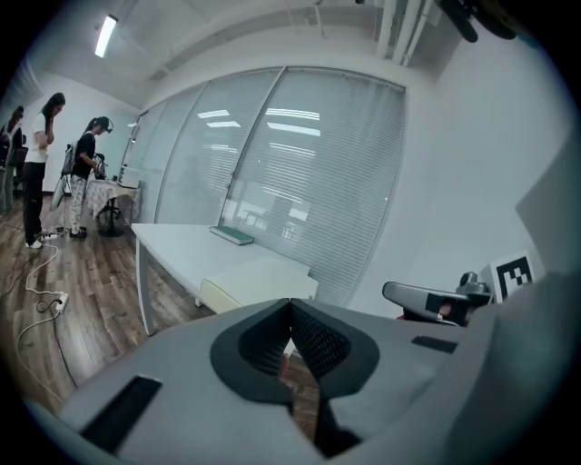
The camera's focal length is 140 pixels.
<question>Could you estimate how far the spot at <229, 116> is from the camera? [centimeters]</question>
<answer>Around 96.5cm.</answer>
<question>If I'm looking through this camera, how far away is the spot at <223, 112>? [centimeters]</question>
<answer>It's about 97.9cm away.</answer>
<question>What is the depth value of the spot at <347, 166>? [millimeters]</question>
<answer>I'd estimate 765mm.</answer>
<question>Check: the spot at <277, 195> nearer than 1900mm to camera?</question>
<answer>Yes.</answer>
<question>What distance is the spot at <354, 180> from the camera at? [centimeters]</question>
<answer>75.8cm or so.</answer>
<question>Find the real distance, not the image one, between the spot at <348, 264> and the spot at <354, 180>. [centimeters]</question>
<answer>roughly 51.5cm</answer>
